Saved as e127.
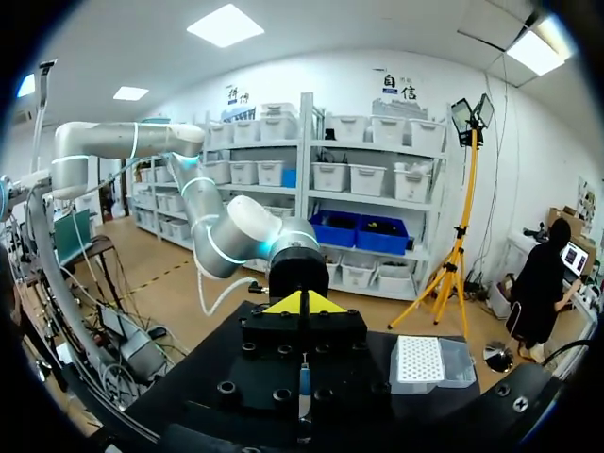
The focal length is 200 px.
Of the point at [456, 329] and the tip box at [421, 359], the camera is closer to the tip box at [421, 359].
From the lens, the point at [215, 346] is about 0.37 meters away.
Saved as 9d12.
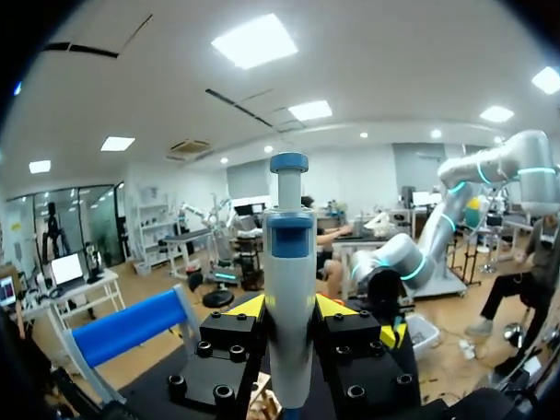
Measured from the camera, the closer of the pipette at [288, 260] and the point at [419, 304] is the pipette at [288, 260].
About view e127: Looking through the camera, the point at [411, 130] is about 1.25 meters away.
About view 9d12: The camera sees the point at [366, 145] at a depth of 4.74 meters.
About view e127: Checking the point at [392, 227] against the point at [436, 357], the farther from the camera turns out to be the point at [392, 227].
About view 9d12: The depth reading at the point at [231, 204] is 3.68 meters.
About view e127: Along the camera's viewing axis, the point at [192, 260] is 2.20 meters out.
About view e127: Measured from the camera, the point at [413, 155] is 1.41 meters away.
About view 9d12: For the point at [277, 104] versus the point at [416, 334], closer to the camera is the point at [416, 334].
